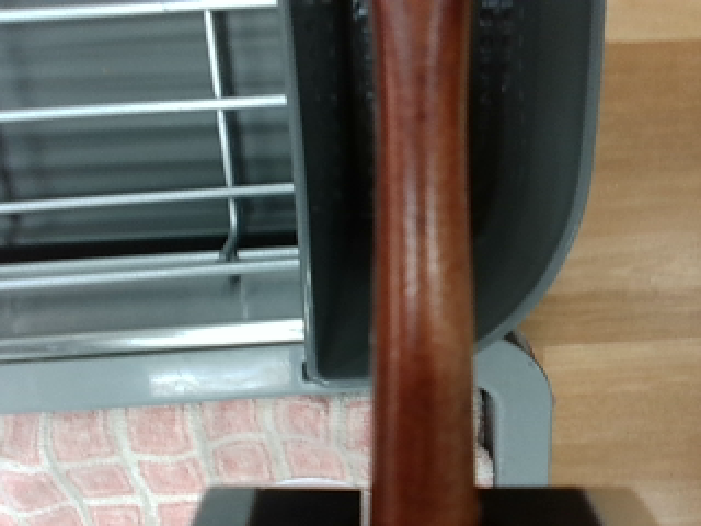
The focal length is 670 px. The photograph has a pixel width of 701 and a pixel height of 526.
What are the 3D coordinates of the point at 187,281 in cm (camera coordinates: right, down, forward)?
(-5.3, 0.6, 20.2)

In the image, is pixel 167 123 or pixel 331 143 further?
pixel 167 123

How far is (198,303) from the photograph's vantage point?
0.610ft

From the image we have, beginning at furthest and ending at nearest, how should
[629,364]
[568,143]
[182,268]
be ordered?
[629,364], [182,268], [568,143]

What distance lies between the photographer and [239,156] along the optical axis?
24.0cm

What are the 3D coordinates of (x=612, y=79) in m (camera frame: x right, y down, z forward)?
(0.100, -0.073, 0.270)

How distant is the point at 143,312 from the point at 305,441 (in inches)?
2.50

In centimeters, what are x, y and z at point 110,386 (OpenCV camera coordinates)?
(-6.5, 3.3, 17.6)

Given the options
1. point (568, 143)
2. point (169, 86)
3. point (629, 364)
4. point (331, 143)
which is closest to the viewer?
point (568, 143)

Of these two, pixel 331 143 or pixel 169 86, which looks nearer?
pixel 331 143

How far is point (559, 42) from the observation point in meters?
0.128

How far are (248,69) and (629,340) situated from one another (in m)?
0.208

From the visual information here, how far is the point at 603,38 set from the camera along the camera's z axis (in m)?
0.115

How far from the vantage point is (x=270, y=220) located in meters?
0.246

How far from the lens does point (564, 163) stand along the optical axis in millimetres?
128

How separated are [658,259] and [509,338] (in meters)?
0.152

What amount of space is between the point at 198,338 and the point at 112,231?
0.308ft

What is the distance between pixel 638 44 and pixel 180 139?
0.181 m

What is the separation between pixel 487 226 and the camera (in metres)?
0.172

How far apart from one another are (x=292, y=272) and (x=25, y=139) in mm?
114

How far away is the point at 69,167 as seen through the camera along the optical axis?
0.242m

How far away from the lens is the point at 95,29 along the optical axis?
22.7 cm

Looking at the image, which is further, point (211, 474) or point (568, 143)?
point (211, 474)
